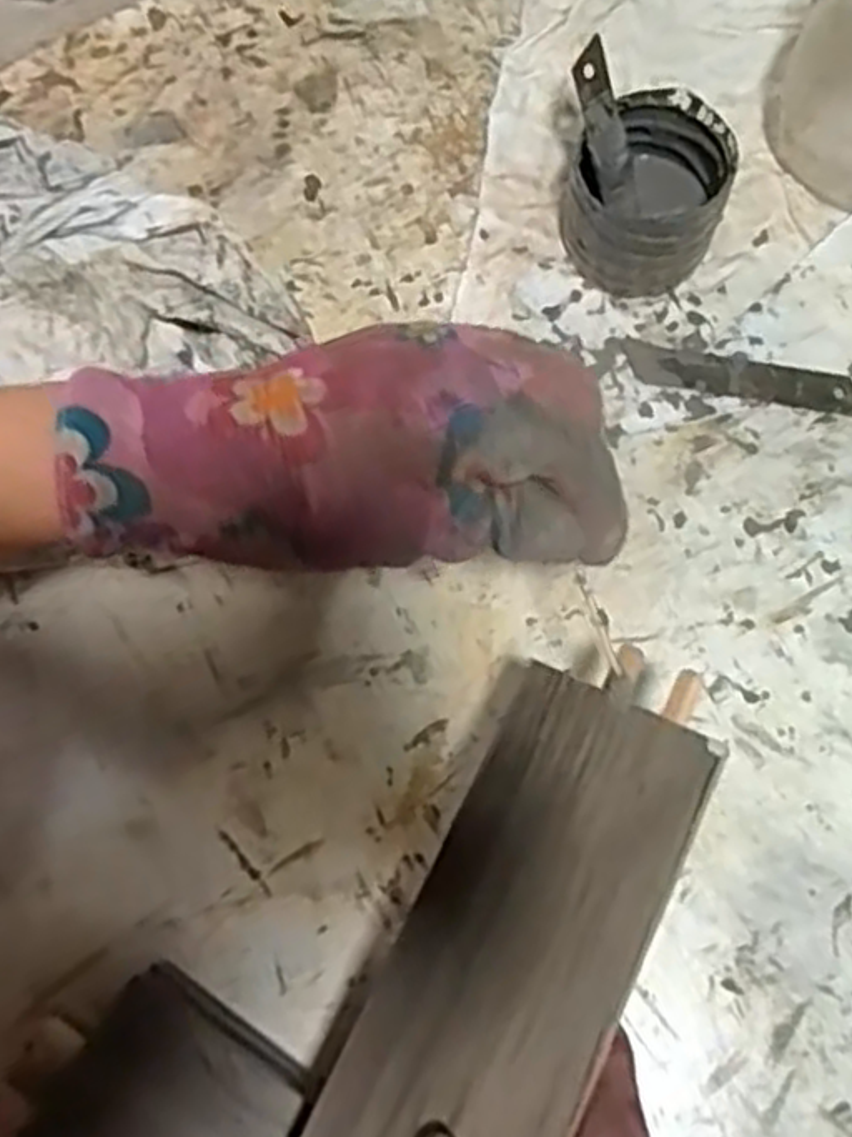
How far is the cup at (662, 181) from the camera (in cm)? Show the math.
Opposite edges: (647, 90), (647, 299)
Real size ≈ 8.6 cm
Apparent size = 299 − 90 = 209 px
Focal length ≈ 1070 px
Depth = focal length × real size ÷ apparent size = 1070 × 8.6 ÷ 209 = 44.0 cm
